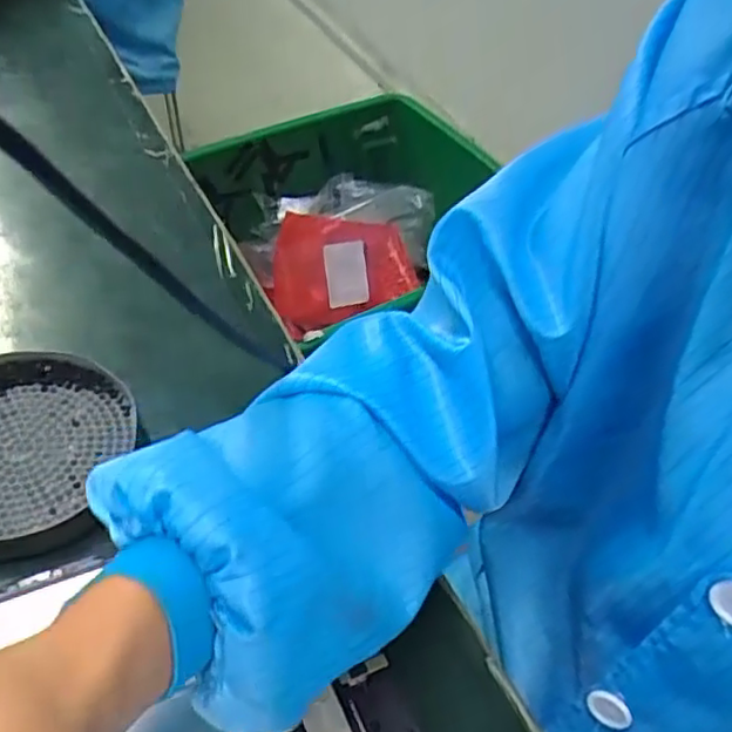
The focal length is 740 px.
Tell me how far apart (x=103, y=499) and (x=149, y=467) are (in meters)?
0.022

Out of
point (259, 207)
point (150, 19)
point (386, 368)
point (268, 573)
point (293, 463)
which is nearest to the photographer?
point (268, 573)

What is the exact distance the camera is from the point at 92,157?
0.523 meters

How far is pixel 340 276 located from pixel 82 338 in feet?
1.347

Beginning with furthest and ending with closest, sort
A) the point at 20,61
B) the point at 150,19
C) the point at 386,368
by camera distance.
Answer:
1. the point at 150,19
2. the point at 20,61
3. the point at 386,368

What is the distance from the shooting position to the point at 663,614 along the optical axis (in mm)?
284

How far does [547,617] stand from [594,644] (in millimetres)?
67

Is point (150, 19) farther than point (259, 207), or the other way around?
point (150, 19)

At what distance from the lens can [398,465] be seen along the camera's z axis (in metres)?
0.293

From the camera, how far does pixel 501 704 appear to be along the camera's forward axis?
0.324 metres

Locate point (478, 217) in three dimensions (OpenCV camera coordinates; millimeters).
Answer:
(47, -62, 312)

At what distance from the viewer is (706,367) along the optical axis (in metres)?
0.275

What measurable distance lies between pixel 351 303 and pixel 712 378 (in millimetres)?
574

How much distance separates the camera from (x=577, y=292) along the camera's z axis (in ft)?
0.970

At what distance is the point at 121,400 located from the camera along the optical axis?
39.6 centimetres

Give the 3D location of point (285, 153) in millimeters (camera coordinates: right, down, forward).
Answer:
(-89, -236, 823)

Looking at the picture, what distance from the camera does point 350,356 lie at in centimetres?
32.2

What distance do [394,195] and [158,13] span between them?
56.1 cm

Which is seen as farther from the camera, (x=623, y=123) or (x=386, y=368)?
(x=386, y=368)

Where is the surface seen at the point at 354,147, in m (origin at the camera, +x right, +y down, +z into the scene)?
(-0.013, -0.257, 0.872)

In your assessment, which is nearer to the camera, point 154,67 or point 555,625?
point 555,625

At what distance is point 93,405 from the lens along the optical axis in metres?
0.393

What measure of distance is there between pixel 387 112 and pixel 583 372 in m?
0.647
